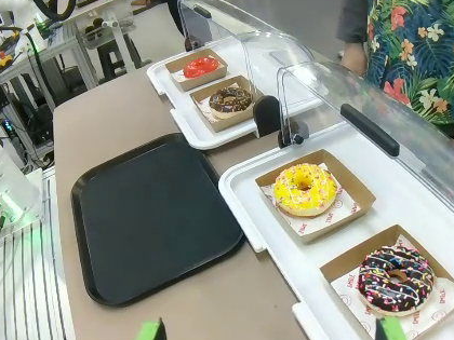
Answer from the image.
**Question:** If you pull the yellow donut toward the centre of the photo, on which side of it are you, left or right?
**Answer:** left

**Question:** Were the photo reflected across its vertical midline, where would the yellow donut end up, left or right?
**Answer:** left

